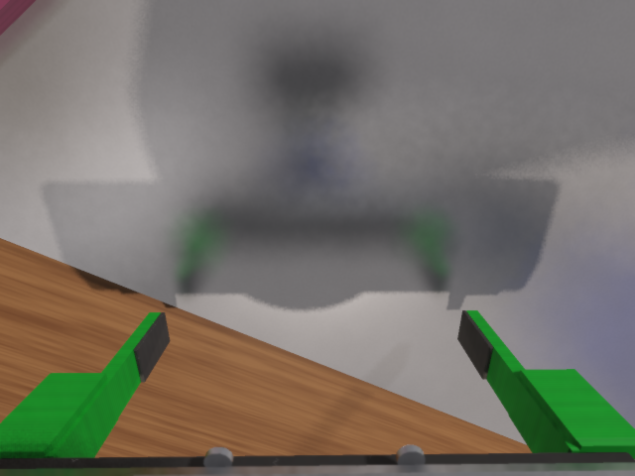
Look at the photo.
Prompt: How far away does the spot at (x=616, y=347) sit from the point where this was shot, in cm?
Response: 13.9 centimeters or so.

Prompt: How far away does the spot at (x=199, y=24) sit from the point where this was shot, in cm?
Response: 9.2 centimeters or so.

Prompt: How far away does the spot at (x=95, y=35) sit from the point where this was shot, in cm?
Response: 9.3 centimeters or so.

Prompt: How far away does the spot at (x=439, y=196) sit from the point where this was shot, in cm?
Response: 11.3 centimeters or so.

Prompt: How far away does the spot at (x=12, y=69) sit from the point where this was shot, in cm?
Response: 9.6 centimeters or so.

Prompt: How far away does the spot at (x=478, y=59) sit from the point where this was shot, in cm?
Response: 9.7 centimeters or so.

